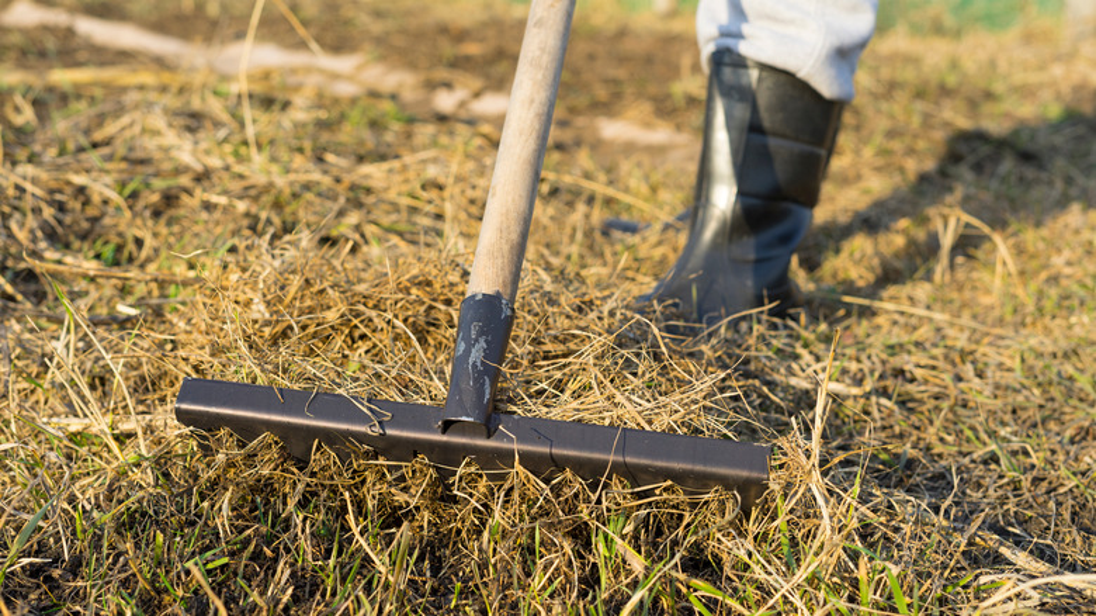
What's the z-distance of the rake ferrule from the camera? Report lengths in m.
0.692
What distance separates point (836, 21) from the black rubber boot seen at (752, 190)? Report lengths in m.
0.180
From this vantage point, how far off is the black metal bar seen at (458, 446)? Report lengths in m.
0.664
How far away from the viewer does the black rubber boot seen at (752, 190) sit? Report lengths in m.
1.009
How far does point (749, 231) lie from the point of view of this shot? Report lengths in m.
1.016
What is the distance between the camera and point (214, 443)? Report lengths in m.
0.696
distance camera point (836, 21)
Report lengths in m.
0.942
